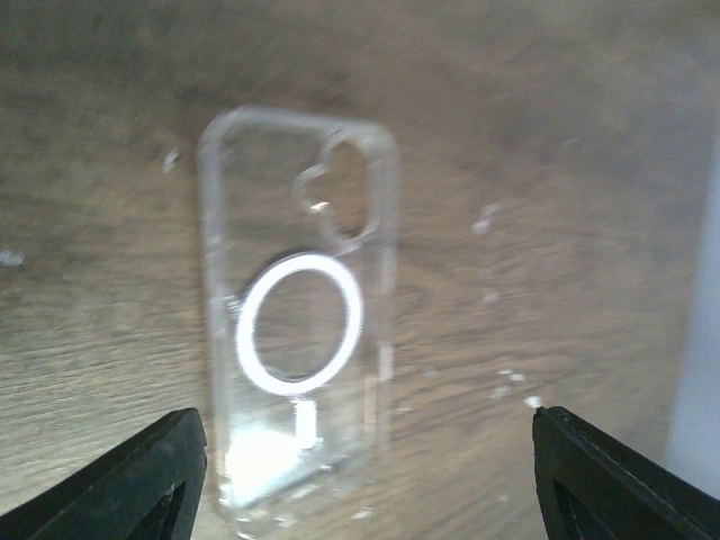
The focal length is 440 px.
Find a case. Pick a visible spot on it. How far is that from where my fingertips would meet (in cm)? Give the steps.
Where the fingertips would meet: at (367, 434), depth ≈ 9.5 cm
Case: at (300, 287), depth ≈ 17.1 cm
Forward = object depth - fingertip depth = 17.1 - 9.5 = 7.6 cm
Right of the fingertips ≈ -2.5 cm
Down from the fingertips ≈ -2.9 cm
Straight-line distance = √(forward² + right² + down²) = √(7.6² + (-2.5)² + (-2.9)²) = 8.5 cm
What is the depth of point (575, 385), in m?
0.36
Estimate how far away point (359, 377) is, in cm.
19.9
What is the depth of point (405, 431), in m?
0.23
